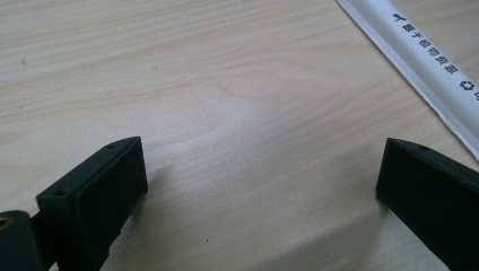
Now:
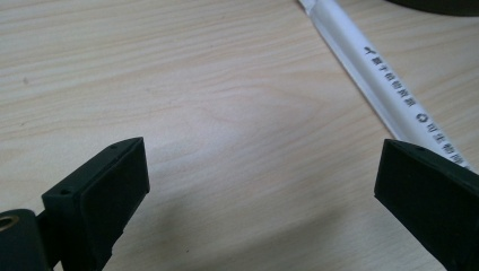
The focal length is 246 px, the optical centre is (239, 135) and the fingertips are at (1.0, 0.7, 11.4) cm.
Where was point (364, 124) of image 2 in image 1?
[398, 97]
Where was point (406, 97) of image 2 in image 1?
[445, 64]
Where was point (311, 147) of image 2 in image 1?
[340, 123]
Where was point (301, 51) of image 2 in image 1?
[321, 23]
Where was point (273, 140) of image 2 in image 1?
[297, 116]
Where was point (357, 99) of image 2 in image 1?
[387, 71]
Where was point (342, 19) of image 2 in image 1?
out of view
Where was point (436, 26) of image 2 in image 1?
out of view
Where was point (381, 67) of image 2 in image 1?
[413, 34]
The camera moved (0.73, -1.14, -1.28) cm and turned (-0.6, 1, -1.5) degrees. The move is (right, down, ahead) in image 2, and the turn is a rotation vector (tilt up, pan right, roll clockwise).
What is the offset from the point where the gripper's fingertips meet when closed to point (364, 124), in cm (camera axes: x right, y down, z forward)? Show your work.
Match in image 1: (398, 97)
Lens distortion: small
With the camera's turn undone = (398, 97) rotated by (0.6, -1, 1.5) degrees = (393, 99)
Parallax in x = 393 − 364 = 29 px
Pixels from centre = 393 − 239 = 154 px
Depth = (focal length × move right − pixels from centre × move ahead) ÷ parallax = (246 × 0.73 − 154 × (-1.28)) ÷ 29 = (179.58 − (-197.12)) ÷ 29 = 376.7 ÷ 29 = 13.0 cm
Right of the camera = (x − centre x) × depth ÷ focal length = (364 − 239) × 13.0 ÷ 246 = 6.6 cm
Down from the camera = (y − centre y) × depth ÷ focal length = (124 − 135) × 13.0 ÷ 246 = -0.6 cm
From the fingertips = (right, down, depth) − fingertips = (6.6, -0.6, 13.0) − (1.0, 0.7, 11.4) = (5.6, -1.3, 1.6) cm
Between the fingers? no
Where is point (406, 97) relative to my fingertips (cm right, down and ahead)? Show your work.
Match in image 1: (445, 64)
Lens distortion: small
With the camera's turn undone = (445, 64) rotated by (0.6, -1, 1.5) degrees = (440, 68)
Parallax in x = 440 − 406 = 34 px
Pixels from centre = 440 − 239 = 201 px
Depth = (focal length × move right − pixels from centre × move ahead) ÷ parallax = (246 × 0.73 − 201 × (-1.28)) ÷ 34 = (179.58 − (-257.28)) ÷ 34 = 436.86 ÷ 34 = 12.8 cm
Right of the camera = (x − centre x) × depth ÷ focal length = (406 − 239) × 12.8 ÷ 246 = 8.7 cm
Down from the camera = (y − centre y) × depth ÷ focal length = (97 − 135) × 12.8 ÷ 246 = -2.0 cm
From the fingertips = (right, down, depth) − fingertips = (8.7, -2.0, 12.8) − (1.0, 0.7, 11.4) = (7.7, -2.7, 1.4) cm
Between the fingers? no
